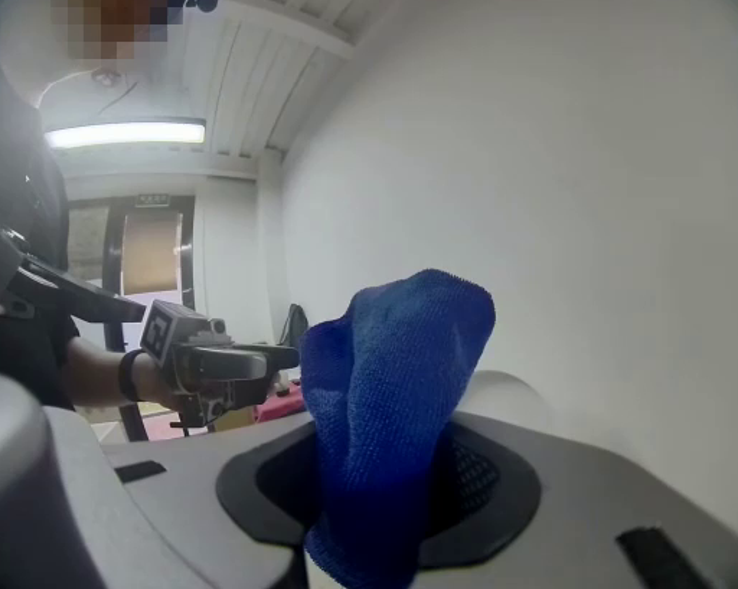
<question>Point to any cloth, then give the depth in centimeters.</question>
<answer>[392, 411], 5.5 centimetres</answer>
